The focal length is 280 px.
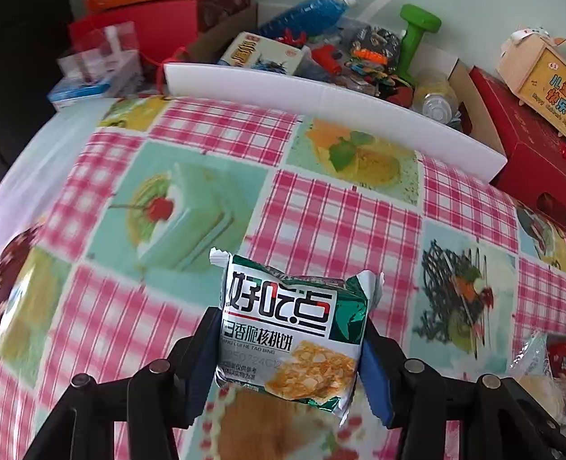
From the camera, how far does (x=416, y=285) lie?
18.8 centimetres

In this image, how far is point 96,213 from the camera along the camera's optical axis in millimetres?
189

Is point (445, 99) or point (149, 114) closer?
point (149, 114)

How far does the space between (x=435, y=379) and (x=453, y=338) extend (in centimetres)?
14.6

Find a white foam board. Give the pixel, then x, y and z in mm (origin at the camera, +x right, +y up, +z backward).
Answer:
(330,99), at (47, 131, -251)

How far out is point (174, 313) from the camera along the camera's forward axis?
6.53 inches

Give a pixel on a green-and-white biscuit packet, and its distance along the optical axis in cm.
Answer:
[291,332], 9.2 cm

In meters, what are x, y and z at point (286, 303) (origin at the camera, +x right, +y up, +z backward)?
(0.001, -0.026, -0.094)

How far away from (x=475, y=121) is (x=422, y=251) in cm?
28.1

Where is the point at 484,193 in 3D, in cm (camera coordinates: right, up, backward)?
(20.8, 4.0, -22.8)

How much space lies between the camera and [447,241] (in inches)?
7.97

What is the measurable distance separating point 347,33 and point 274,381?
513 mm

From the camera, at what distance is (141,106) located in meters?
0.239

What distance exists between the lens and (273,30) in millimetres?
393

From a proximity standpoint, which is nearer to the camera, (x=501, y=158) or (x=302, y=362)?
(x=302, y=362)

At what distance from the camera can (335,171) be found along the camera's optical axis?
8.61 inches

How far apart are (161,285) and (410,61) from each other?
0.526 m

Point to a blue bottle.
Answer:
(307, 15)

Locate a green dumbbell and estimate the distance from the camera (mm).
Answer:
[417, 35], 348 mm

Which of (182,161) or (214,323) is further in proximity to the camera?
(182,161)

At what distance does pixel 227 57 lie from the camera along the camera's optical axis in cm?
32.0
